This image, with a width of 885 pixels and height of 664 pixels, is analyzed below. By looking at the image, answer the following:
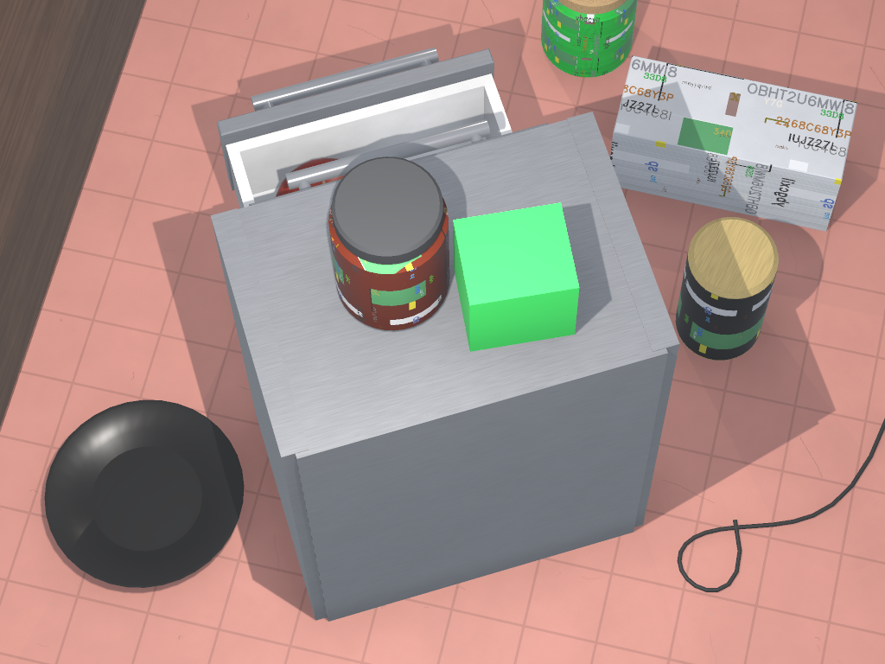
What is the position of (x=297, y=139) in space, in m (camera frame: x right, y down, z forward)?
(-0.103, -0.137, 1.662)

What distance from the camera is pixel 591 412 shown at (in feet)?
4.88

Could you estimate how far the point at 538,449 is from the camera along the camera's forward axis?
1.52 m

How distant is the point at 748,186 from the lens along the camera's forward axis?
1803mm

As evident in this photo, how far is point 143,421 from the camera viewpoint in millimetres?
1767

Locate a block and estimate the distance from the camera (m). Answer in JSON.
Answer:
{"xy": [515, 277], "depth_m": 1.378}

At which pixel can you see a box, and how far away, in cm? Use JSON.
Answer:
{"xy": [731, 143], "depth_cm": 177.2}

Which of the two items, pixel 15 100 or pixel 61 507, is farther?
pixel 15 100

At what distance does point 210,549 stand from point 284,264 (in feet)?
1.11

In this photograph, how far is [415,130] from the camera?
1702mm

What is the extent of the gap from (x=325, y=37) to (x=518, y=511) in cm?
49.5

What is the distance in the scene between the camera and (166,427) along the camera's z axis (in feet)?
5.80

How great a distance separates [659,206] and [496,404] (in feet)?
1.54

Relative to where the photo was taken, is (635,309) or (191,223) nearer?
(635,309)

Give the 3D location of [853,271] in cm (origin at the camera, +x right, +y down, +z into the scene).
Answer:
(32.1, -4.7, 182.4)

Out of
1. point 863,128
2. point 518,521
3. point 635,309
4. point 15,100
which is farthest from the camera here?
point 15,100

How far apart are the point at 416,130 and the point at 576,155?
9.45 inches

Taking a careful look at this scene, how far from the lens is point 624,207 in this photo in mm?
1472

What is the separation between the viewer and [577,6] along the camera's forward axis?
1802 mm
